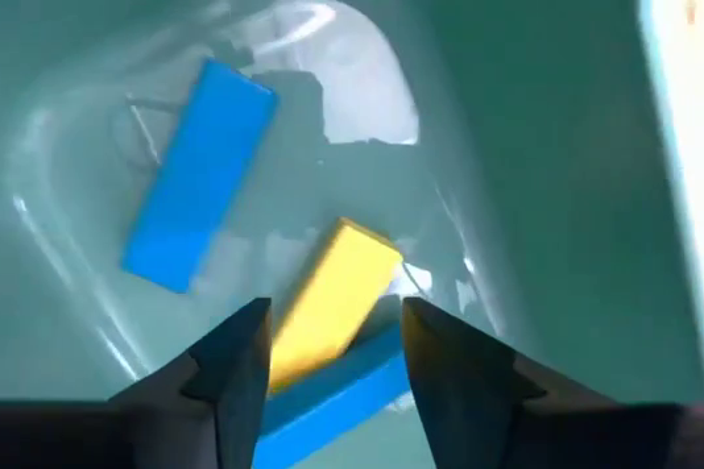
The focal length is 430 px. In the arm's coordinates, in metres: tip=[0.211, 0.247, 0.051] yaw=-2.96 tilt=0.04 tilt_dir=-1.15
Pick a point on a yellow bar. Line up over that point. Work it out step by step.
Yellow bar: pixel (334, 304)
Spot straight below the gripper: (328, 252)
Offset right in the picture ≈ 0.002 m
Offset up in the picture ≈ -0.020 m
Picture right, in the arm's axes = (cos(yaw), sin(yaw)) = (cos(-2.96), sin(-2.96)) = (-0.984, -0.181)
Picture up, in the arm's axes = (-sin(yaw), cos(yaw)) = (0.181, -0.984)
Move = offset right × picture right + offset up × picture up = 0.002 × (-0.984, -0.181) + (-0.020) × (0.181, -0.984) = (-0.006, 0.019) m
Target = tip + move = (0.211, 0.247) + (-0.006, 0.019) = (0.205, 0.266) m
Length of the move = √((-0.006)² + 0.019²) = 0.01992 m
Lined up to begin with (within 0.02 m)? 0.01992 < 0.02, so yes
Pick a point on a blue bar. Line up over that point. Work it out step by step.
Blue bar: pixel (199, 194)
Spot straight below the gripper: (328, 252)
Offset right in the picture ≈ -0.042 m
Offset up in the picture ≈ 0.022 m
Picture right, in the arm's axes = (cos(yaw), sin(yaw)) = (cos(-2.96), sin(-2.96)) = (-0.984, -0.181)
Picture up, in the arm's axes = (-sin(yaw), cos(yaw)) = (0.181, -0.984)
Move = offset right × picture right + offset up × picture up = -0.042 × (-0.984, -0.181) + 0.022 × (0.181, -0.984) = (0.045, -0.014) m
Target = tip + move = (0.211, 0.247) + (0.045, -0.014) = (0.256, 0.233) m
Length of the move = √(0.045² + (-0.014)²) = 0.047 m
Lined up to begin with (within 0.02 m)? 0.047 ≥ 0.02, so no
